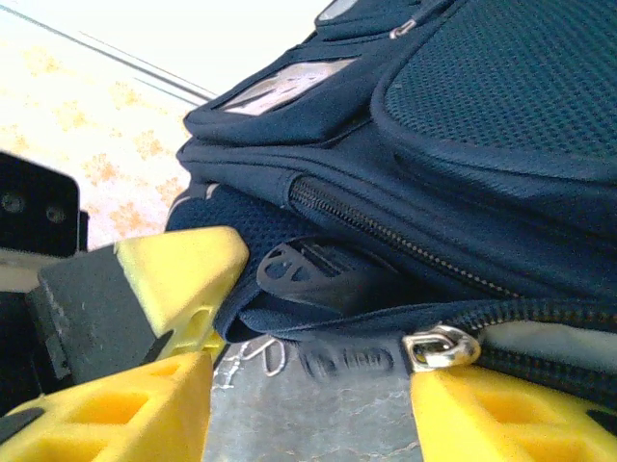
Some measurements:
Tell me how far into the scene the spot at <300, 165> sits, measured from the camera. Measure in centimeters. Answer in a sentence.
Looking through the camera, the spot at <300, 165> is about 12.0 cm away.
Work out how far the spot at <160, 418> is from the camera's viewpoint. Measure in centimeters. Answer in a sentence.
In this image, the depth of the spot at <160, 418> is roughly 6.3 cm.
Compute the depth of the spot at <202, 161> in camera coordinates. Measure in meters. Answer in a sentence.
The distance from the camera to the spot at <202, 161> is 0.168 m.
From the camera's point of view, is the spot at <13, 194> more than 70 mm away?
Yep.
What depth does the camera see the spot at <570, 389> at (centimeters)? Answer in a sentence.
In camera coordinates, the spot at <570, 389> has a depth of 6.8 cm.
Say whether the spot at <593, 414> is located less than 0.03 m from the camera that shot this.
Nope.
